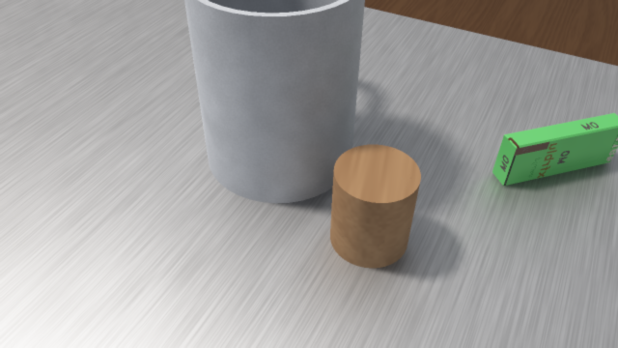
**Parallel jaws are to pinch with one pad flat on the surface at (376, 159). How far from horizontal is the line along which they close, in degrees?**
~90°

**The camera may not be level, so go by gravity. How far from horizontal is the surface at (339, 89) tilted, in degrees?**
~90°

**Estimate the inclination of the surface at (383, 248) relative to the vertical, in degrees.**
~0°

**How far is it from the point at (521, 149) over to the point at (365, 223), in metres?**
~0.100 m

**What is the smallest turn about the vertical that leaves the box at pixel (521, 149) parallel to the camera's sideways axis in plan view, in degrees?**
~17°

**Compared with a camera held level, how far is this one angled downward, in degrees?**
~42°

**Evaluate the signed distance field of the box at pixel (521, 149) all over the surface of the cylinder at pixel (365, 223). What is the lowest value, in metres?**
~0.064 m

